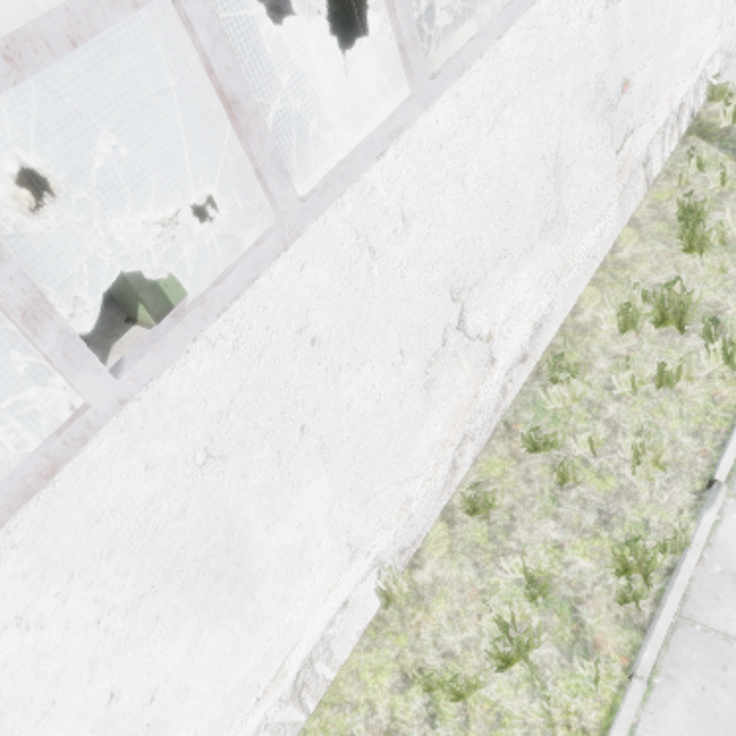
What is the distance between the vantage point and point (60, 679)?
2.66m

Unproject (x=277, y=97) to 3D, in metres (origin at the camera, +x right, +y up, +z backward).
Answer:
(-1.68, 4.93, -11.91)

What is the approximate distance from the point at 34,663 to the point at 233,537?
1.07 m

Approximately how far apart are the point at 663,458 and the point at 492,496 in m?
1.28

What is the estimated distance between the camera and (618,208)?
671 centimetres

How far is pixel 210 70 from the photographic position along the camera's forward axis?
9.14 ft

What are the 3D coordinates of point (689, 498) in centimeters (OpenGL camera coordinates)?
(227, -93, -445)

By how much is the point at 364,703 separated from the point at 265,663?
86 cm

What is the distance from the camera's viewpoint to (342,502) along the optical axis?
3999 millimetres

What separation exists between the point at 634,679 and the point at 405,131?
3.48m

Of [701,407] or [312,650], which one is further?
[701,407]

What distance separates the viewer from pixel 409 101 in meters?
3.83

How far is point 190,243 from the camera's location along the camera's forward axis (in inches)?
400

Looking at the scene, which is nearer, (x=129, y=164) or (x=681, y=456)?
(x=681, y=456)

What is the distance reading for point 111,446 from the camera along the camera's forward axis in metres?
2.66

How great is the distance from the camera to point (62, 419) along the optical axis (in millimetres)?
2601

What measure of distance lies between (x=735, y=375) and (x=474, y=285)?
7.44ft

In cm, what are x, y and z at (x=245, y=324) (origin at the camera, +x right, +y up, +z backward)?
(-60, 20, -311)

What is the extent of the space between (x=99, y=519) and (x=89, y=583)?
0.29m

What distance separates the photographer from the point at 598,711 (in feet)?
12.0

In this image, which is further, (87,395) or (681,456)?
(681,456)

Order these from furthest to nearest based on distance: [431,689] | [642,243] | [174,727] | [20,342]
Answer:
[20,342] > [642,243] > [431,689] > [174,727]

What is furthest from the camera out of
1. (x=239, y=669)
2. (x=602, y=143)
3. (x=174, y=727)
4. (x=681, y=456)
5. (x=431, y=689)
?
(x=602, y=143)
